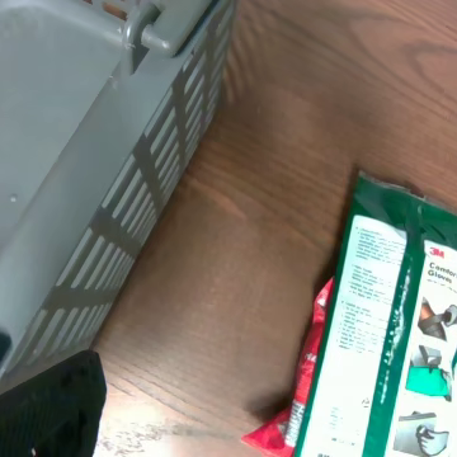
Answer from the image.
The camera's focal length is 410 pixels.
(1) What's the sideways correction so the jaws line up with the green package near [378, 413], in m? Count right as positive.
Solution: 0.08
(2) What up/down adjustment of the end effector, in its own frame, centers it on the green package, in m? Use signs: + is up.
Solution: -0.21
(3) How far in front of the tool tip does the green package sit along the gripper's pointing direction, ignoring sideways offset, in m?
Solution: 0.16
